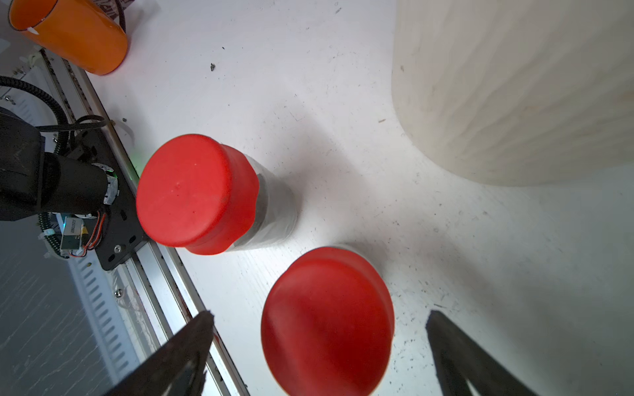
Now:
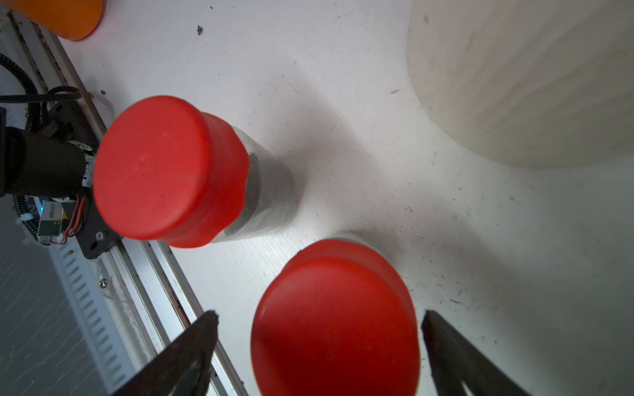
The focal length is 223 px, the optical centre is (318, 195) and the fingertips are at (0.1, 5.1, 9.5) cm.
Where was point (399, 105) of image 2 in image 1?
[386, 132]
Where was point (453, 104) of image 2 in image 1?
[428, 134]
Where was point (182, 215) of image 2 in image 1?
[208, 227]
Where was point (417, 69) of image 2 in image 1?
[399, 104]
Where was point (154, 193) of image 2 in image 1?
[186, 210]
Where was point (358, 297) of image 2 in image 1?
[351, 296]
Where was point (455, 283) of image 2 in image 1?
[438, 289]
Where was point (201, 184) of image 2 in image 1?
[223, 203]
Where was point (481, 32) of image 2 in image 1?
[439, 84]
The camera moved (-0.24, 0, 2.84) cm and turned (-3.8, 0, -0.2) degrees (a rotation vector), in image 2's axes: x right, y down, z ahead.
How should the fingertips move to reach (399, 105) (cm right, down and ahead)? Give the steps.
Match in image 1: (386, 132)
Lens distortion: small
With the camera's turn undone = (386, 132) rotated by (3.8, 0, 0.2) degrees = (388, 116)
Shift in x = 388 - 399 = -11 px
Pixels from centre = 388 - 318 = 70 px
Depth = (focal length * move right - pixels from centre * move ahead) / shift = (223 * (-0.24) - 70 * 2.84) / (-11) = (-53.52 - 198.8) / (-11) = -252.32 / (-11) = 22.9 cm
Right of the camera ≈ 8.3 cm
Down from the camera ≈ -8.7 cm
From the fingertips = (right, down, depth) - fingertips = (8.3, -8.7, 22.9) - (0.1, 5.1, 9.5) = (8.2, -13.8, 13.4) cm
Would closing now pinch that exact spot? no
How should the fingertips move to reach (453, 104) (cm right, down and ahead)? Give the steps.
Match in image 1: (428, 134)
Lens distortion: small
With the camera's turn undone = (428, 134) rotated by (3.8, 0, 0.2) degrees = (431, 118)
Shift in x = 431 - 453 = -22 px
Pixels from centre = 431 - 318 = 113 px
Depth = (focal length * move right - pixels from centre * move ahead) / shift = (223 * (-0.24) - 113 * 2.84) / (-22) = (-53.52 - 320.92) / (-22) = -374.44 / (-22) = 17.0 cm
Right of the camera ≈ 10.3 cm
Down from the camera ≈ -6.5 cm
From the fingertips = (right, down, depth) - fingertips = (10.3, -6.5, 17.0) - (0.1, 5.1, 9.5) = (10.2, -11.6, 7.5) cm
Would closing now pinch that exact spot? no
